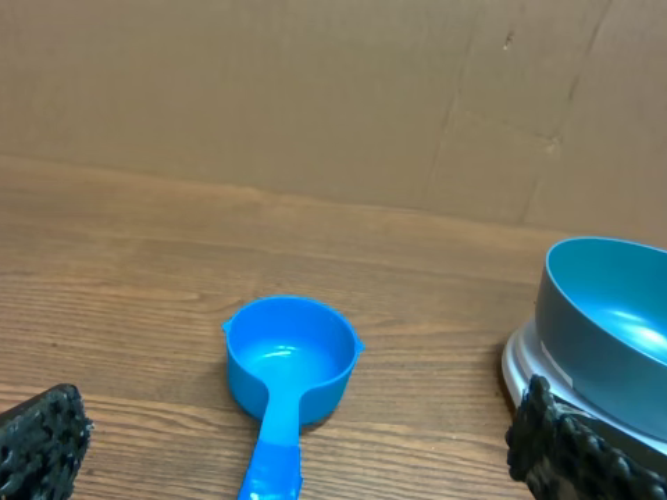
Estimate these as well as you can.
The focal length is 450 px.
Estimate the straight-line distance from the gripper tips to the blue bowl at x=645, y=314. (in millimetres) Digits only.
387
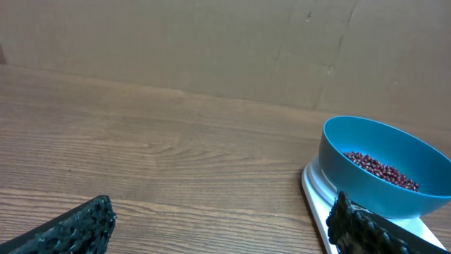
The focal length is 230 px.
Estimate the straight-line distance from the gripper tips to the bowl at x=357, y=134. (in millimetres) Digits only.
358
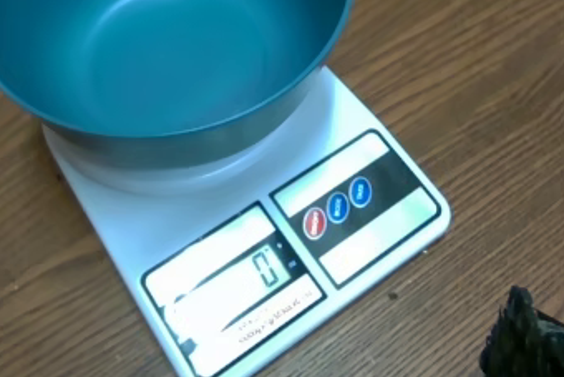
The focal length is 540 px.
Estimate the straight-line distance from the gripper tips to the scale at x=251, y=238. (in millimetres) Digits only.
163
